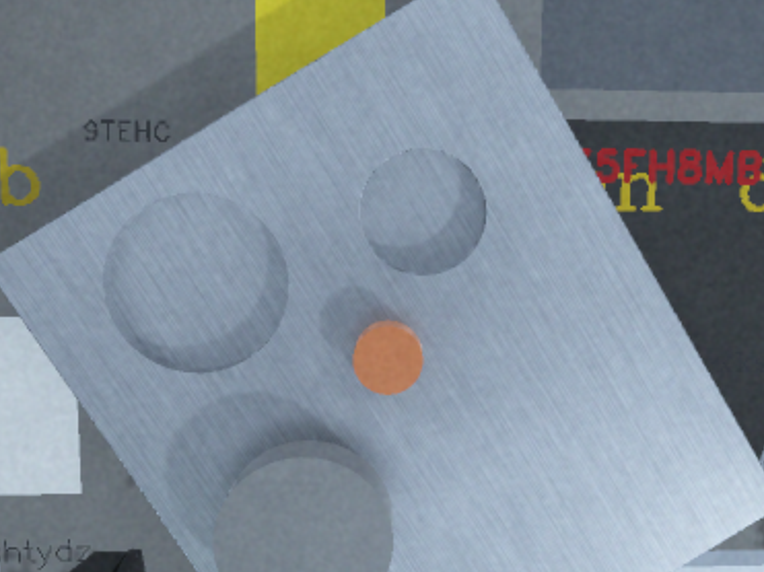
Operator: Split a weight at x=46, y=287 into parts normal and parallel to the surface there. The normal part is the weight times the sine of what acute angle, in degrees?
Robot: about 90 deg
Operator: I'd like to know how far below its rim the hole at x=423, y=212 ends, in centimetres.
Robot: about 0.8 centimeters
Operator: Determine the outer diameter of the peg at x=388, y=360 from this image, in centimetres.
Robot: about 2.0 centimeters
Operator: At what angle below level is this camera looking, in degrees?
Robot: about 82 deg
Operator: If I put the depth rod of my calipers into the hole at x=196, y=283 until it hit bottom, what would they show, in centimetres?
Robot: about 0.7 centimeters
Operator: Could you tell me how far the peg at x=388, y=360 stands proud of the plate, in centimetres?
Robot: about 1.0 centimeters
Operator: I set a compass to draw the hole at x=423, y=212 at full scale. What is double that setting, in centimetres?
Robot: about 3.7 centimeters
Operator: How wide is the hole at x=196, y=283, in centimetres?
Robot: about 5.2 centimeters
